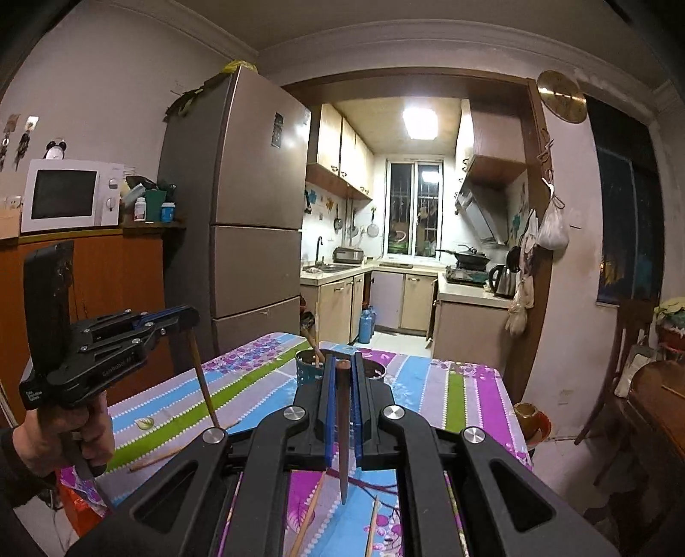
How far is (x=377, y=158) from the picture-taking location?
3.285m

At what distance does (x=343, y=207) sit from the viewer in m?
3.396

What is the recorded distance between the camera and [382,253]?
3.516 metres

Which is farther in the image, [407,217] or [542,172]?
[407,217]

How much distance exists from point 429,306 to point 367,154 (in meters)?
1.969

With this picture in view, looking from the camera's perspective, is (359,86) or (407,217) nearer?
(359,86)

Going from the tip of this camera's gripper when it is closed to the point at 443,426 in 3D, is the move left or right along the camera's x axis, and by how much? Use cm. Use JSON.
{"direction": "right", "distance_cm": 19.3}

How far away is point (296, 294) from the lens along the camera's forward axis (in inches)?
53.20

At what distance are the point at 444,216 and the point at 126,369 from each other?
355.5cm

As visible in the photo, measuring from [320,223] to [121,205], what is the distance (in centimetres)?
231.5

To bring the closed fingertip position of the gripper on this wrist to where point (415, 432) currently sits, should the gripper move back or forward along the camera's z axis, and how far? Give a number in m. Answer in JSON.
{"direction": "back", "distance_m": 0.060}

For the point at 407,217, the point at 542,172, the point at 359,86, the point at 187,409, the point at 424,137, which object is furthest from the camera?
the point at 407,217

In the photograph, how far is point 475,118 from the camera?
4.024 ft

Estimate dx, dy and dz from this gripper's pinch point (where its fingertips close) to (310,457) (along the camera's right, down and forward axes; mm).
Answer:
(-10, 12, -63)

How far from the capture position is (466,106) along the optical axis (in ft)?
4.484

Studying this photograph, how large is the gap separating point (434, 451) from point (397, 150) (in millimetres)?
3638

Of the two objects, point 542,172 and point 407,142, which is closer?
point 542,172

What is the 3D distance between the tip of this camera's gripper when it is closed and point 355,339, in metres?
2.659

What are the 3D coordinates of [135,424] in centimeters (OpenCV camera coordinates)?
(-38.1, 24.5, 33.1)

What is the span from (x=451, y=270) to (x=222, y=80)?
203.8cm

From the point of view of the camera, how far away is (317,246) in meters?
2.741

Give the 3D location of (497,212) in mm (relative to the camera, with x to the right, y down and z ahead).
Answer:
(1261, -642, 1791)

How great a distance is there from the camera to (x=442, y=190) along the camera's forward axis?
314.7cm

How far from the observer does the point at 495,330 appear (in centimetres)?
139.3

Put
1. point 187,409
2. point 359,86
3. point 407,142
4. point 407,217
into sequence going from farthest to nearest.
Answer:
point 407,217 → point 407,142 → point 359,86 → point 187,409

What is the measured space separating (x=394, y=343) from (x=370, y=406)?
2822mm

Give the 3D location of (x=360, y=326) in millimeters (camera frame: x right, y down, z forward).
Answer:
(208, 362, 2811)
